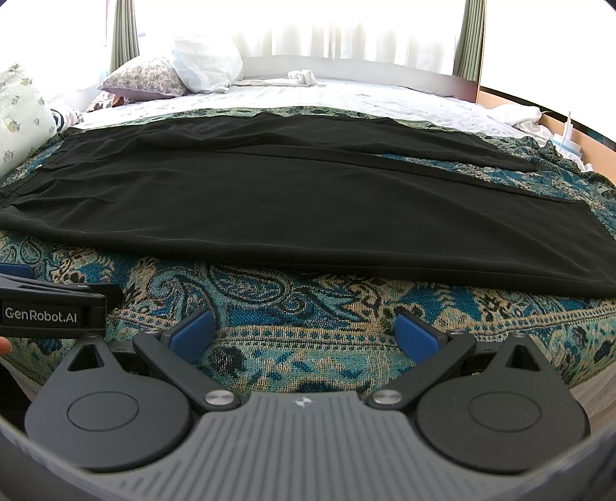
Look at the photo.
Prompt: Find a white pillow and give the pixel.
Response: (208, 62)

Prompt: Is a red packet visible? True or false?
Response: false

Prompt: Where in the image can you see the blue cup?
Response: blue cup not found

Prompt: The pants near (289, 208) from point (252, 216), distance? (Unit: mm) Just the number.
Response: 32

